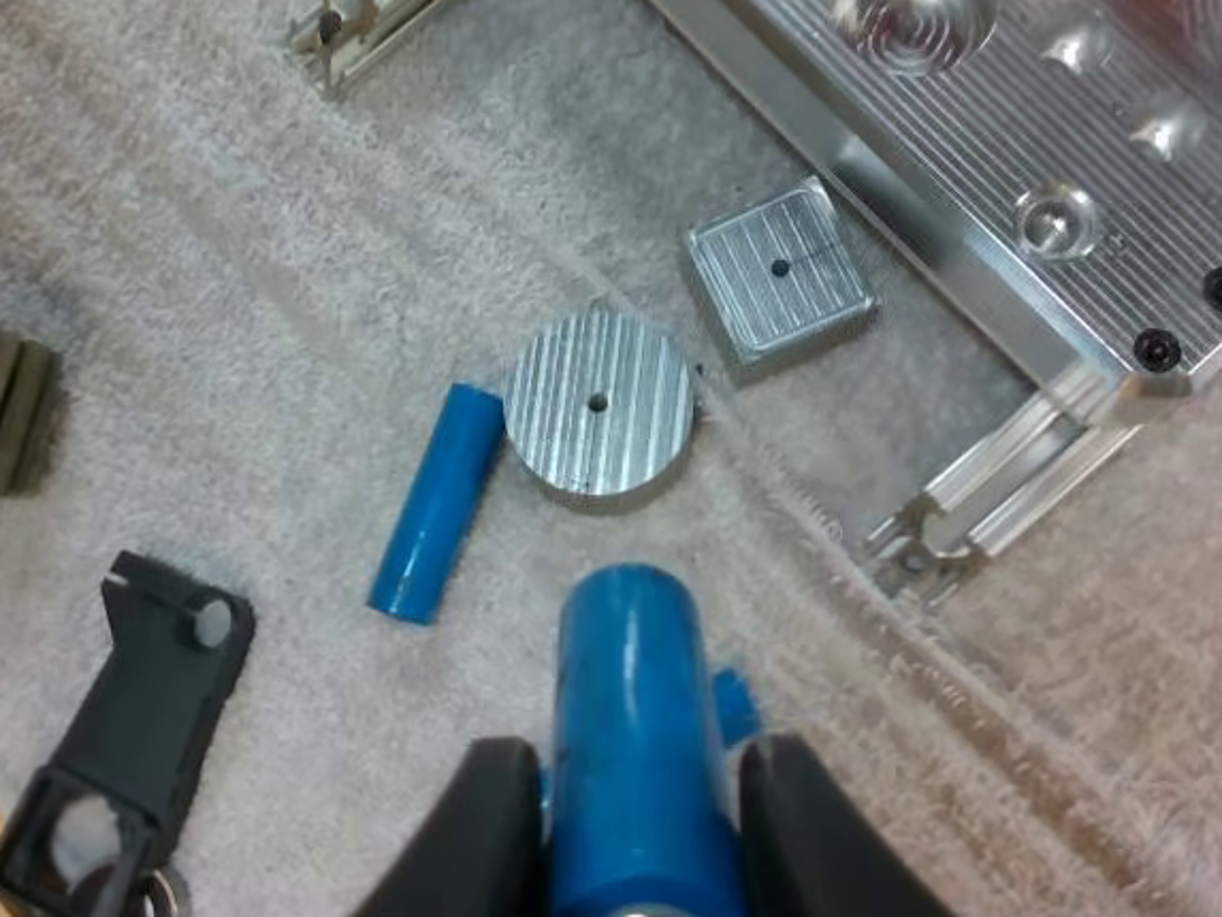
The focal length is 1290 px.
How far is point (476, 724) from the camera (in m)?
0.345
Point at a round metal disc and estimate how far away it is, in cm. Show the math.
Pixel: (600, 406)
Edges: (527, 347), (672, 463)
Size in pixels = √((672 - 527)² + (463 - 347)²) = 186 px
Actual size ≈ 4.8 cm
Depth = focal length × actual size / size in pixels = 1290 × 4.8 / 186 = 33.3 cm
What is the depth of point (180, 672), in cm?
34.0
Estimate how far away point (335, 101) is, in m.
0.385
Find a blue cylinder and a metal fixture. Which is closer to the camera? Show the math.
Blue cylinder: pixel (642, 832), depth ≈ 9.8 cm
Metal fixture: pixel (779, 284), depth ≈ 33.6 cm
Depths: 9.8 < 33.6
Closer to the camera: blue cylinder
